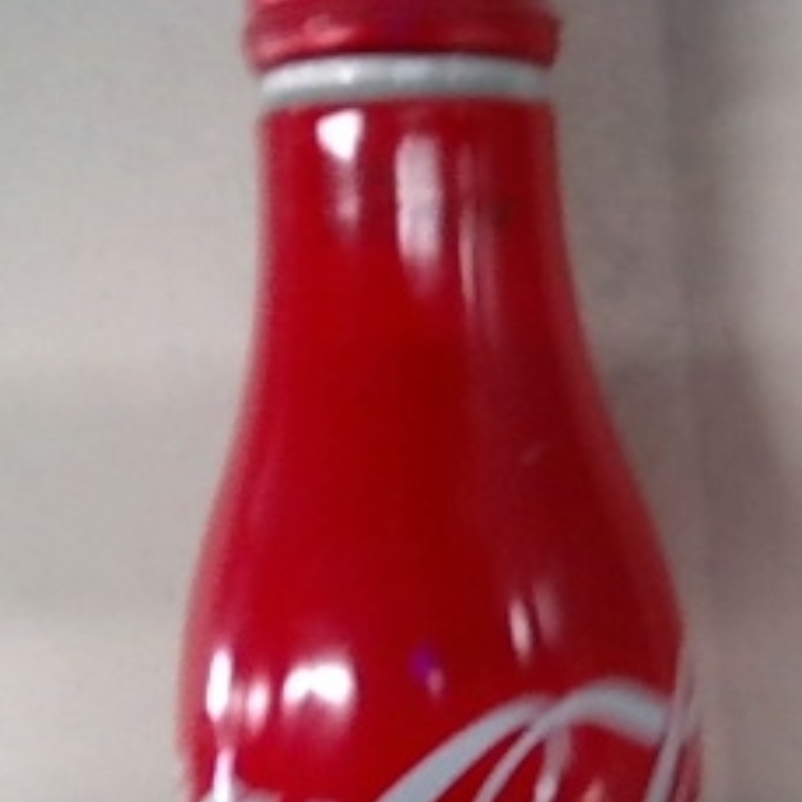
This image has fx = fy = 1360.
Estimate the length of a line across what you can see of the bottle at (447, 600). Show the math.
Actual size ≈ 4.5 cm
Edge pixels: (194, 600), (674, 600)
Apparent size = 674 − 194 = 480 px
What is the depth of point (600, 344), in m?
0.165
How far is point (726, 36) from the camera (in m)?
0.154
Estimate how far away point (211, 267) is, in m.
0.175
